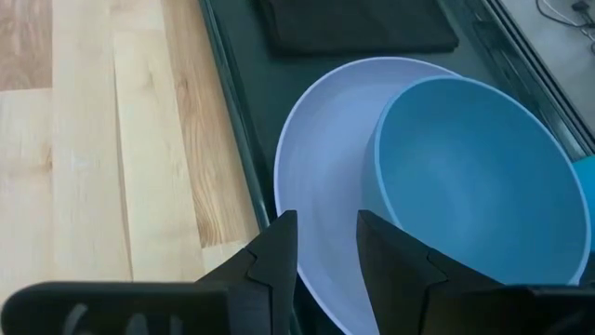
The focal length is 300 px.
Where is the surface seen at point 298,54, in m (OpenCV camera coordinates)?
(0.000, -0.113, 0.299)

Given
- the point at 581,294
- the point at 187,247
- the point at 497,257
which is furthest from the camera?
the point at 497,257

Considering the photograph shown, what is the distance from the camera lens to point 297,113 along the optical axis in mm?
231

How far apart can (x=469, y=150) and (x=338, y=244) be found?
0.137 metres

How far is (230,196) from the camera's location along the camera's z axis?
229 millimetres

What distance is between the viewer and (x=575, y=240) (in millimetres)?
192

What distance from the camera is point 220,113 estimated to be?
10.09 inches

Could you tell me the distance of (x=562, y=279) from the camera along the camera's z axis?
0.180m

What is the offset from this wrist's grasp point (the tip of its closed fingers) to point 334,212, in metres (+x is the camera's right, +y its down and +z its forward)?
(0.017, 0.016, 0.131)

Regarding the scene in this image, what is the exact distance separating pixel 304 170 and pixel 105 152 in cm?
14.9

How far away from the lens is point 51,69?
23.8cm

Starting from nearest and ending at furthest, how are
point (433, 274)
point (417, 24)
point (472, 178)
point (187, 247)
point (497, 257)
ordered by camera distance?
point (433, 274)
point (187, 247)
point (497, 257)
point (472, 178)
point (417, 24)

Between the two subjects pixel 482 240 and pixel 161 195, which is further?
pixel 482 240

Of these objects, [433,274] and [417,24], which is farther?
[417,24]

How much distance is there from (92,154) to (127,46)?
0.350 ft

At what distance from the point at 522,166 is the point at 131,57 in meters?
0.331

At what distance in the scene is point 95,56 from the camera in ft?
0.824

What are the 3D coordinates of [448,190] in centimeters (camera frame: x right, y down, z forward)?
(13.3, 1.9, 26.8)

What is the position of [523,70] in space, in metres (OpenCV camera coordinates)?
(0.269, -0.118, 0.357)

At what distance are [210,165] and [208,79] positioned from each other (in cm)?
8.3

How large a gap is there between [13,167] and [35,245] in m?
0.058

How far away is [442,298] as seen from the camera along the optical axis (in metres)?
0.054

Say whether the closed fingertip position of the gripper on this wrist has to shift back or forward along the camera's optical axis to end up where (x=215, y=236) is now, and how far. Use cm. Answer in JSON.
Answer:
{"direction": "forward", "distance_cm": 10.5}

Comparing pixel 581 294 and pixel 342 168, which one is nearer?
pixel 581 294

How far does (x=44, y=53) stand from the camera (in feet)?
0.793

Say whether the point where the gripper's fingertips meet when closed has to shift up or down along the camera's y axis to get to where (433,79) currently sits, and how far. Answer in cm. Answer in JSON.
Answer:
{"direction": "up", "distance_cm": 8.1}

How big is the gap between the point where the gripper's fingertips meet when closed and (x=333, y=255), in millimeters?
126
